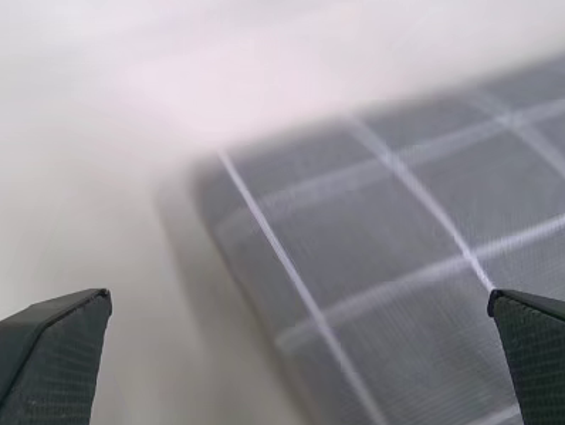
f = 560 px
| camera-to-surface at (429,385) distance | 0.12 metres |
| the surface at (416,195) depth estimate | 0.15 metres |
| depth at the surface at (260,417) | 0.12 metres |
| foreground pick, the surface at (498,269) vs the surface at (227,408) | the surface at (227,408) |
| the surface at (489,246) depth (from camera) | 0.14 metres |
